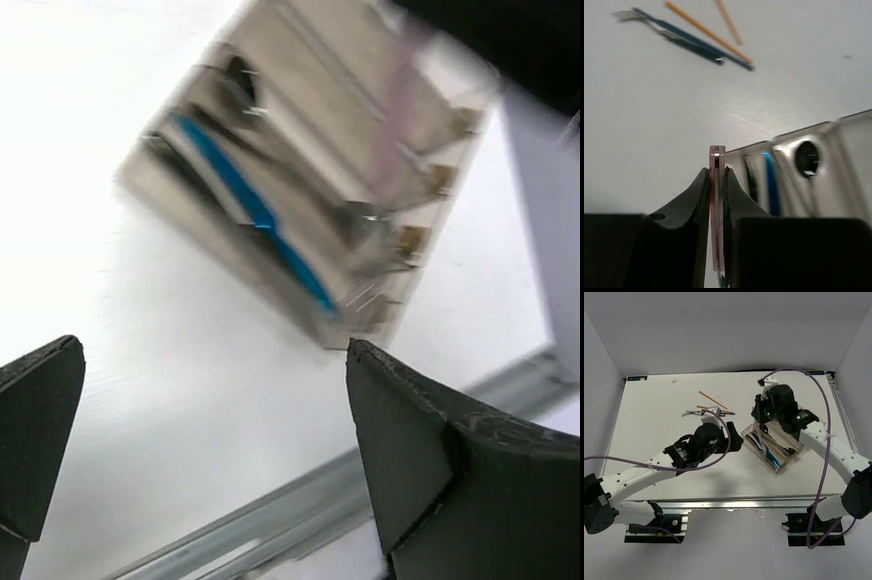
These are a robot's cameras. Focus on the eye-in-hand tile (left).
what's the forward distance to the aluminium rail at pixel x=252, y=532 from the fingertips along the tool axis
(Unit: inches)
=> Around 0.3 in to go.
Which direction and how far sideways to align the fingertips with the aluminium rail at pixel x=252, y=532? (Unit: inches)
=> 0.9 in to the right, more or less.
